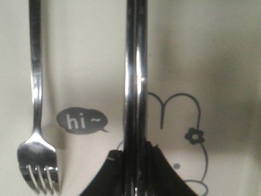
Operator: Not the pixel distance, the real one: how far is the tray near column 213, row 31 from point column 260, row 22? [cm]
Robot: 2.5 cm
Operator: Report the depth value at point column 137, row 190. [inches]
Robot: 4.5 in
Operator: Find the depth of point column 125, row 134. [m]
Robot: 0.118 m
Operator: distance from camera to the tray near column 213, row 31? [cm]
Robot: 14.0 cm
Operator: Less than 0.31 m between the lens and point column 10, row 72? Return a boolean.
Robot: True
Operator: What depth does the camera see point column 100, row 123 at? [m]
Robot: 0.157 m
